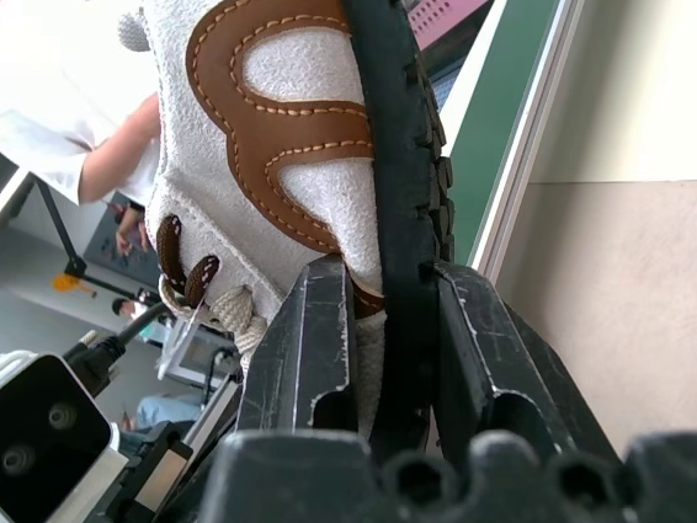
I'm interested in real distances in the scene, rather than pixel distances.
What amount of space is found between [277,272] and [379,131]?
36 millimetres

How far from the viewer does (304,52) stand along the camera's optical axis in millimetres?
92

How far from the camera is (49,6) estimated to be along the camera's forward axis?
2.958 feet

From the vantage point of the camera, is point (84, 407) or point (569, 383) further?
point (84, 407)

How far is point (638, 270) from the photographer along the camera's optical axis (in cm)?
28.4

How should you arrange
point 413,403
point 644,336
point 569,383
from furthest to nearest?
point 644,336
point 413,403
point 569,383

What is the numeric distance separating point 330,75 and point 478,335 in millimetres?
56

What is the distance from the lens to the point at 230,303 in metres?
0.107

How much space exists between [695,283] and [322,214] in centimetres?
24.3

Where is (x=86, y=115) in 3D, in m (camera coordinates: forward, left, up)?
(0.913, 0.499, 0.280)

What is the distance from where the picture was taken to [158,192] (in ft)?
0.338

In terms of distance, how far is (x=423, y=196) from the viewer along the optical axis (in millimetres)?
92

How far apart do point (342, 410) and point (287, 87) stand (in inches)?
2.43

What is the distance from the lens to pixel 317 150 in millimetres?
94

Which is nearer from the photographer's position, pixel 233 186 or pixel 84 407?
pixel 233 186

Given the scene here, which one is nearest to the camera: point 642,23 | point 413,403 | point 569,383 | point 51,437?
point 569,383

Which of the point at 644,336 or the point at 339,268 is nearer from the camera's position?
the point at 339,268

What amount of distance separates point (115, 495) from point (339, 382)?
100 millimetres

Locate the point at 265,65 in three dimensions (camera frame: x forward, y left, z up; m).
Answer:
(0.093, 0.016, 0.038)

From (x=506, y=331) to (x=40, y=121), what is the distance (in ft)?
3.518

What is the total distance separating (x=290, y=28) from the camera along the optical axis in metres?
0.092

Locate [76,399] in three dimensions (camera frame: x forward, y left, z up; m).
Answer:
(0.161, 0.090, -0.046)

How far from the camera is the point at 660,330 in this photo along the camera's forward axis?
25.6 centimetres
